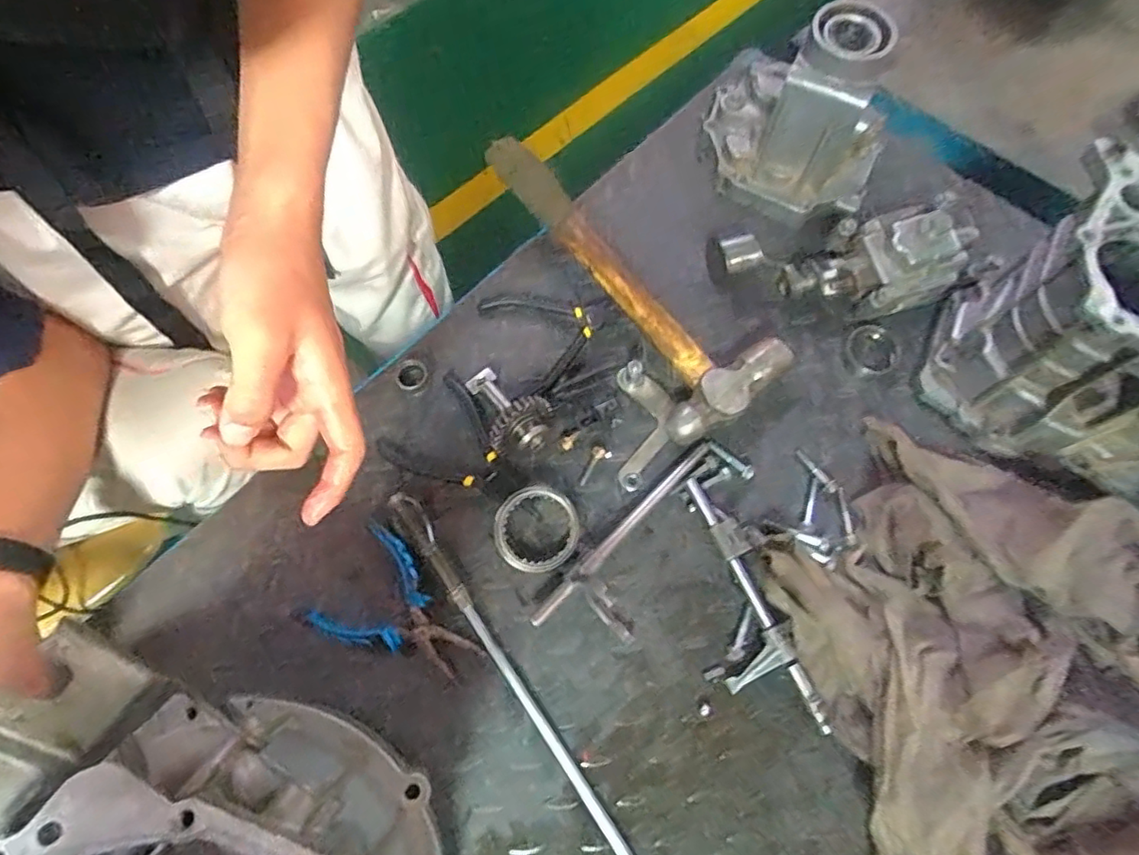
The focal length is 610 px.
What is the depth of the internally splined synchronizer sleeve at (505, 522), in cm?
53.1
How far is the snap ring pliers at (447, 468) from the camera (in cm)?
56.7
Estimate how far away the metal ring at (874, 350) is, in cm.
59.8
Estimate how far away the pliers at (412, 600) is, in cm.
51.5
